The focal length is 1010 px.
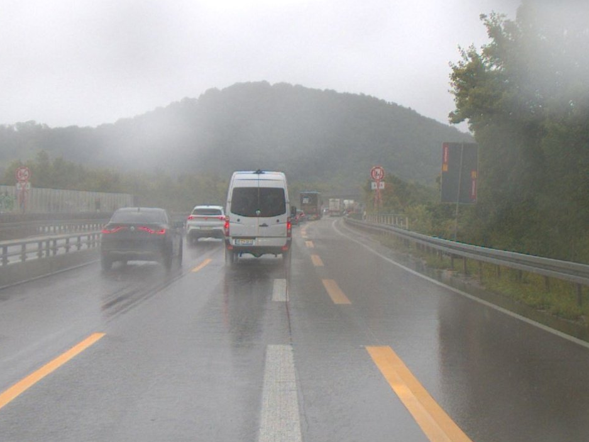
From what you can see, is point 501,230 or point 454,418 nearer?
point 454,418

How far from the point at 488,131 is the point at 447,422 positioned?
31.7m

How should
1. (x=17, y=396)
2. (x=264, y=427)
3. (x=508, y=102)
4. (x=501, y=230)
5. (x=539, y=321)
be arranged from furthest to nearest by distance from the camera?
(x=501, y=230) → (x=508, y=102) → (x=539, y=321) → (x=17, y=396) → (x=264, y=427)

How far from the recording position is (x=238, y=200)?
2886cm

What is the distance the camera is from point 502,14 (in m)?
36.0

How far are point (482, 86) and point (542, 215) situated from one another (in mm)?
5041

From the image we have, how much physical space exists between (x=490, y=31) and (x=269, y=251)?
11.7m

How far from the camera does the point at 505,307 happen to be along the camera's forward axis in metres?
17.3

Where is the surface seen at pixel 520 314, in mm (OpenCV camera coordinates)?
(3531, 1392, 15841)

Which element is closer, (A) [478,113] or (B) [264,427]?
(B) [264,427]

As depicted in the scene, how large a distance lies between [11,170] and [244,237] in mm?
26732

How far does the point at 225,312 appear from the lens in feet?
94.5

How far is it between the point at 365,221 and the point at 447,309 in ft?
20.2

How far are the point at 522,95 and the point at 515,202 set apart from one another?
170 inches

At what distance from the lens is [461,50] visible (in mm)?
40525

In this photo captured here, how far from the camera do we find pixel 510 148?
36215 mm

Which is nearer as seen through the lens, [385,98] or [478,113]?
[478,113]

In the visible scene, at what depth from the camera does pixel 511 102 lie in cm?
3327

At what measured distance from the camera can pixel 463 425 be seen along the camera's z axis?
303 inches

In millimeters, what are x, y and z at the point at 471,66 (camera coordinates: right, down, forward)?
(5969, -4968, 34119)

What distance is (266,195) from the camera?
28748 millimetres

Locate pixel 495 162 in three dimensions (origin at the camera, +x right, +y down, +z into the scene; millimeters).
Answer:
(7854, -2183, 39754)

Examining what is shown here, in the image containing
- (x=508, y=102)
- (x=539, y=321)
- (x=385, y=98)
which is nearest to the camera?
(x=539, y=321)
